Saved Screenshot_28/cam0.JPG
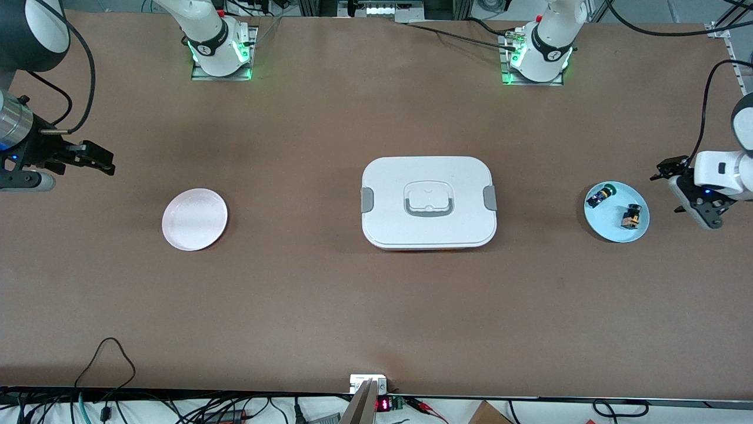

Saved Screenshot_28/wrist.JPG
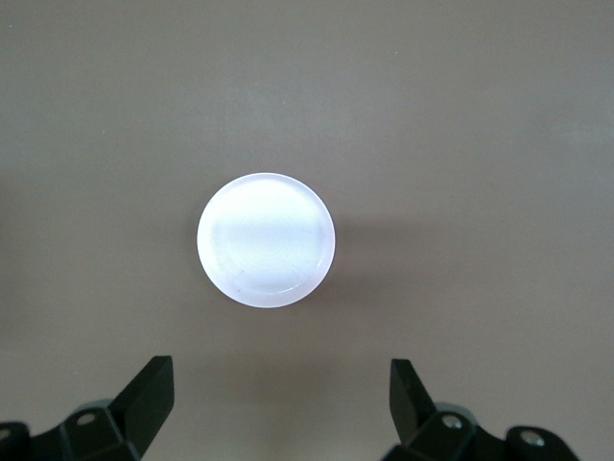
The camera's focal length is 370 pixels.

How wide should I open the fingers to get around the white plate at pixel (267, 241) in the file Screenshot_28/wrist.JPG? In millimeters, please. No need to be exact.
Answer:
185 mm
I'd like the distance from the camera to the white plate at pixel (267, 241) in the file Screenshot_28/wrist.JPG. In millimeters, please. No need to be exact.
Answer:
511 mm
